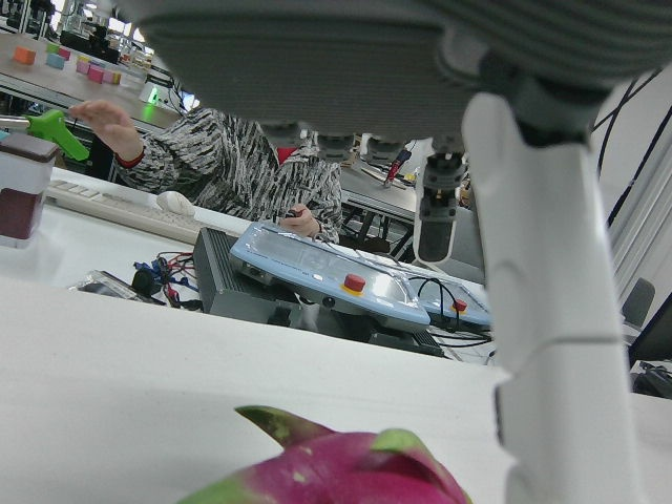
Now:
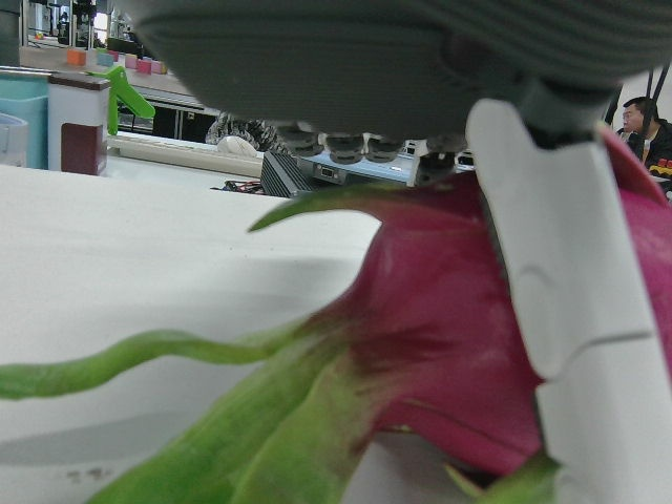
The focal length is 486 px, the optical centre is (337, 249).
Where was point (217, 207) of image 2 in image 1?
[141, 330]
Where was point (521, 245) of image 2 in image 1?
out of view
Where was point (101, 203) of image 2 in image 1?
[31, 325]
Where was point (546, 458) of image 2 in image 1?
out of view
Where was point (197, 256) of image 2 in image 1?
[114, 404]
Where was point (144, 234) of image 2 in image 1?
[68, 373]
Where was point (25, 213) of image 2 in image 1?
out of view
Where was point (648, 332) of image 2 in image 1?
out of view
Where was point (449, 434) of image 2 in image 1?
out of view
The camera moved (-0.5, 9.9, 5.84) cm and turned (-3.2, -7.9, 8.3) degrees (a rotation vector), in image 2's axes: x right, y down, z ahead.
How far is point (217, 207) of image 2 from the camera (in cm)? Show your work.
Match in image 1: (141, 330)
Lens distortion: small
Without the rotation = (141, 330) rotated by (3.2, 7.9, -8.3) degrees = (227, 321)
Shift in y = 321 − 207 = 114 px
Pixels from centre = 321 − 249 = 72 px
Depth = (focal length × move down − pixels from centre × move ahead) ÷ shift = (486 × 9.9 − 72 × 5.84) ÷ 114 = (4811.4 − 420.48) ÷ 114 = 4390.92 ÷ 114 = 38.5 cm
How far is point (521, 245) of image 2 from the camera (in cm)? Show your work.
Match in image 1: out of view, so can't triangulate
Estimated depth ≈ 8.7 cm
